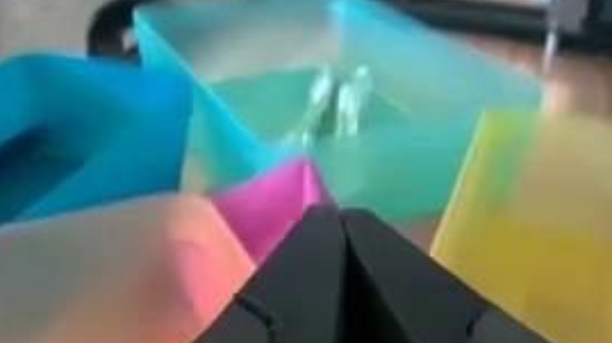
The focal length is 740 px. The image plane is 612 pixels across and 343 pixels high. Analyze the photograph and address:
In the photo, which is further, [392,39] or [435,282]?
[392,39]

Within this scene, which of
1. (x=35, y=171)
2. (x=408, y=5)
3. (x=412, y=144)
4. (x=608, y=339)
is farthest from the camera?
(x=408, y=5)

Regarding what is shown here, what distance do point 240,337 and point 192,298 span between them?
0.305 metres

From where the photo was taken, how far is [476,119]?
468 millimetres

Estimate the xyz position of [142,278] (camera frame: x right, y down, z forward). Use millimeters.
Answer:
(-80, 52, 357)

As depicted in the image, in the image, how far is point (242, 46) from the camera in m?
0.728

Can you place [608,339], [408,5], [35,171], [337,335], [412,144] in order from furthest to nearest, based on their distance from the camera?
[408,5] → [35,171] → [412,144] → [608,339] → [337,335]

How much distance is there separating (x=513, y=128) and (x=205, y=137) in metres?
0.194

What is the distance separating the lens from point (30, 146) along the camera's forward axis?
1.770 ft

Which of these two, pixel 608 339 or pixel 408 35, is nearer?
pixel 608 339

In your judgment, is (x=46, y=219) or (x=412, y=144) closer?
(x=46, y=219)

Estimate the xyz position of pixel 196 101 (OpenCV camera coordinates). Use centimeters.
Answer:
(-7.3, -4.7, 48.4)

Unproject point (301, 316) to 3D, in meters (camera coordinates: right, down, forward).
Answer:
(-0.001, 0.014, 0.072)

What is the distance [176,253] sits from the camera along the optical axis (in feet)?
1.174

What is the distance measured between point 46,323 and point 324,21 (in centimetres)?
48.6

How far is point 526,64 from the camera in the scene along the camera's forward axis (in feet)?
2.590

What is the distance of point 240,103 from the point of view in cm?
67.4

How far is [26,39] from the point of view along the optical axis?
2.919 m

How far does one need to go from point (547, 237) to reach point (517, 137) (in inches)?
2.57

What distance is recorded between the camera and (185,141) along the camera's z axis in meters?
0.491

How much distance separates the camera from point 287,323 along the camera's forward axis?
7.1cm

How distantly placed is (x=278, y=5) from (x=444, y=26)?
252mm

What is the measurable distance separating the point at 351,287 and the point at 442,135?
1.272ft
